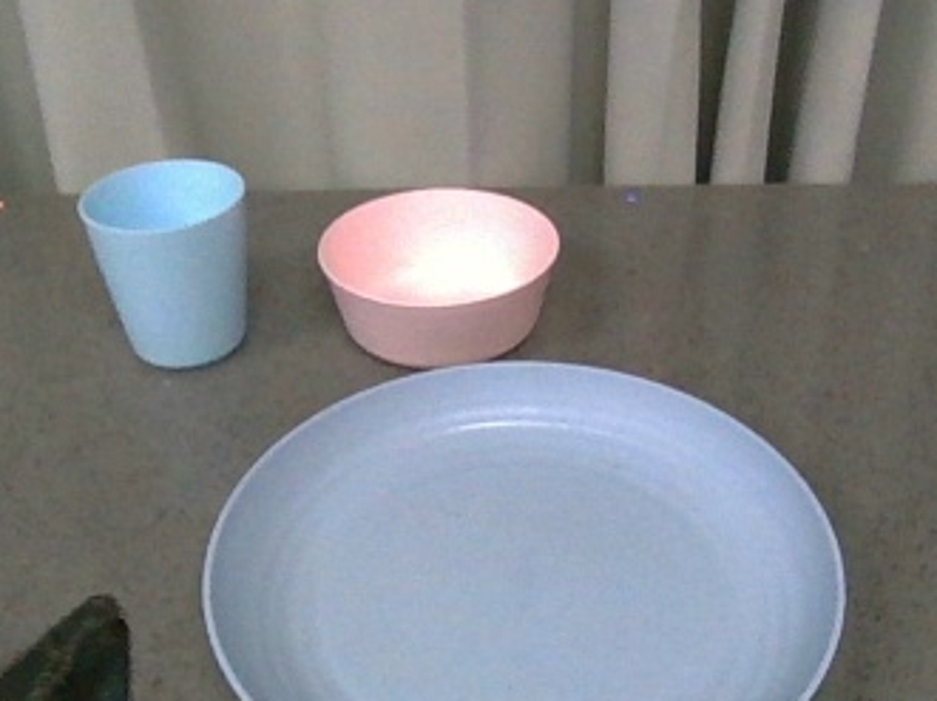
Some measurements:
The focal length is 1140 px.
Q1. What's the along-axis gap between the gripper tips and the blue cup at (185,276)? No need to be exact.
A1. 40 centimeters

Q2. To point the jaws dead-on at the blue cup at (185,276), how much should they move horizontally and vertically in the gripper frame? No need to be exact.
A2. 15 centimeters left, 16 centimeters down

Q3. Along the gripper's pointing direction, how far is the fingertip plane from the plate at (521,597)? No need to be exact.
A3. 24 centimeters

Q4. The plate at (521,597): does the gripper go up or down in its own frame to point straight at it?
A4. down

